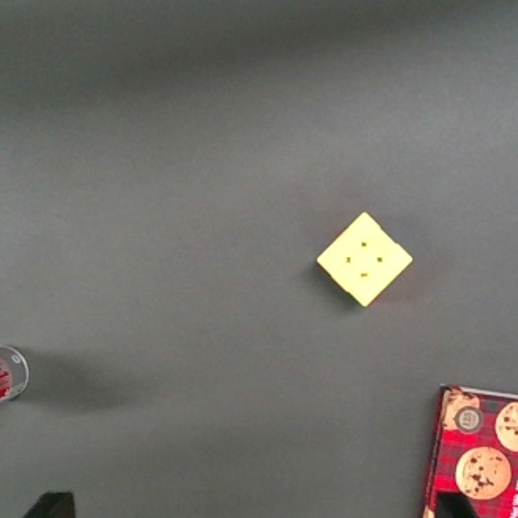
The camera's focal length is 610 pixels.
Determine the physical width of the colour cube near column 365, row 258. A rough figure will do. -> 2 inches
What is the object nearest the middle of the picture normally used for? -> It looks like a puzzle cube, which is twisted and turned to solve it for fun.
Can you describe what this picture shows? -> A plain grey surface holds a cube with a yellow top, a red box with cookies pictured on it at the lower right, and part of a small clear or silvery round object with red on it at the left edge, with dark gripper tips at the bottom.
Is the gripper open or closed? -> The gripper is open, with its two dark tips far apart.
